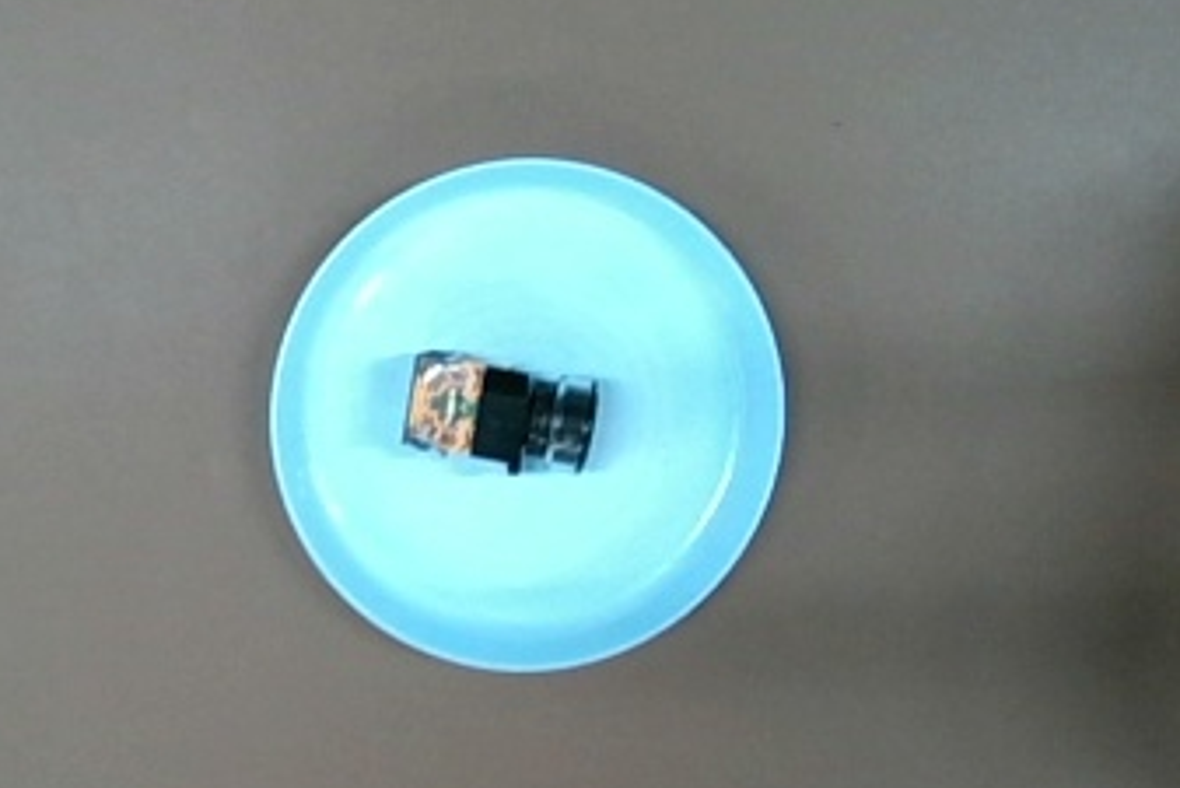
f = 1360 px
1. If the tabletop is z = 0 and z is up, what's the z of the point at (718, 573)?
Relative to the tabletop, the height of the point at (718, 573) is 15 millimetres.
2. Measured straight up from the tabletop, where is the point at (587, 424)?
Measured up from the tabletop, the point at (587, 424) is at 27 millimetres.
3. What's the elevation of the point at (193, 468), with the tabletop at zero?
Measured up from the tabletop, the point at (193, 468) is at 0 millimetres.
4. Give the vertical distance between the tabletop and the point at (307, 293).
The point at (307, 293) is 18 millimetres above the tabletop.
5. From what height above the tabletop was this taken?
The lens's height over the tabletop is 514 millimetres.
